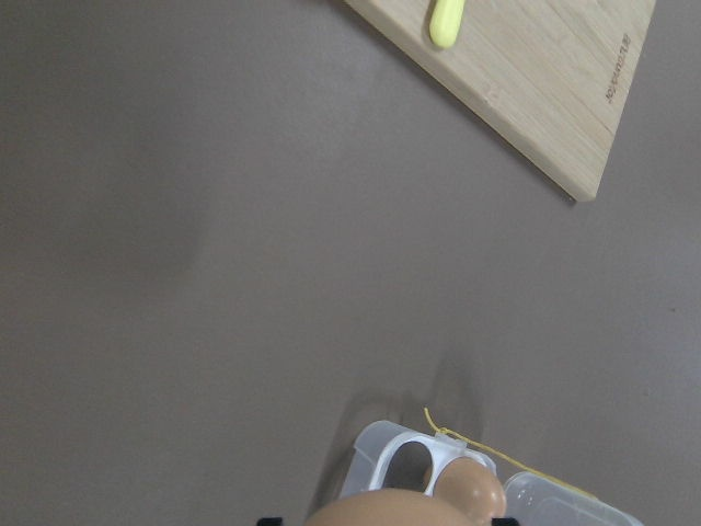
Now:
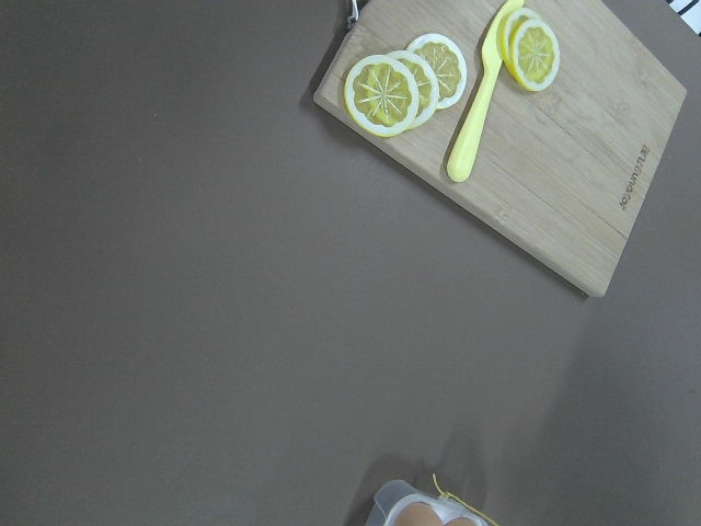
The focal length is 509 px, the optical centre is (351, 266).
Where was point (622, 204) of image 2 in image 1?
[608, 96]
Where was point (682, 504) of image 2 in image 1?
[668, 431]
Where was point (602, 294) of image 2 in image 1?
[593, 196]
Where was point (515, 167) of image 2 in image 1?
[501, 39]
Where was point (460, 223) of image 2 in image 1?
[442, 106]
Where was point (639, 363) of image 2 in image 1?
[625, 279]
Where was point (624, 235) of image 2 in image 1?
[611, 131]
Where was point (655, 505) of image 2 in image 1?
[645, 433]
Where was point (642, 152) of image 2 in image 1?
[624, 42]
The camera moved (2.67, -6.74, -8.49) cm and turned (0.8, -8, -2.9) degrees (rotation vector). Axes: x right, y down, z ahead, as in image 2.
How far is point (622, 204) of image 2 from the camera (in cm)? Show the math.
Same point in image 1: (608, 96)
Lens distortion: small
With the camera's turn undone = (608, 96) rotated by (-0.8, 8, 2.9) degrees = (712, 105)
Disparity in y = 105 − 204 = -99 px
Pixels from centre = 105 − 266 = -161 px
Depth = (focal length × move down − pixels from centre × move ahead) ÷ disparity = (509 × (-6.74) − (-161) × (-8.49)) ÷ (-99) = (-3430.66 − 1366.89) ÷ (-99) = -4797.55 ÷ (-99) = 48.5 cm
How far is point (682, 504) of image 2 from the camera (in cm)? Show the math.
Same point in image 1: (668, 431)
Lens distortion: small
With the camera's turn undone = (668, 431) rotated by (-0.8, 8, 2.9) degrees = (768, 476)
Disparity in x = 768 − 682 = 86 px
Pixels from centre = 768 − 351 = 417 px
Depth = (focal length × move right − pixels from centre × move ahead) ÷ disparity = (509 × 2.67 − 417 × (-8.49)) ÷ 86 = (1359.03 − (-3540.33)) ÷ 86 = 4899.36 ÷ 86 = 57.0 cm
